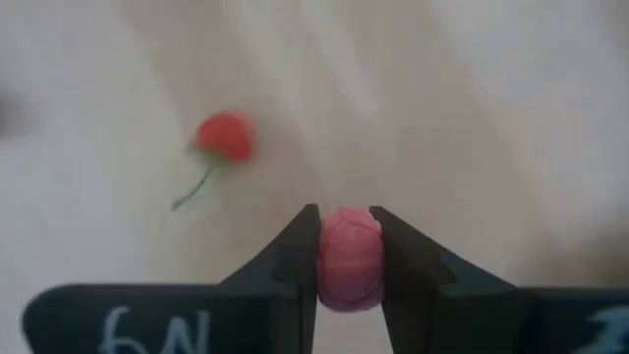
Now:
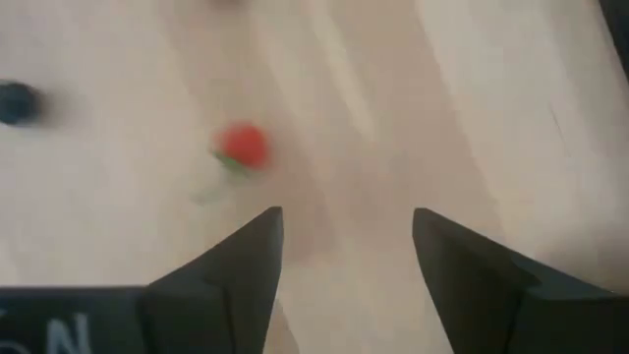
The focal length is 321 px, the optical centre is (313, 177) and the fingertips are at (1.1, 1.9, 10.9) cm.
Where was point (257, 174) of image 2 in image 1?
[243, 167]
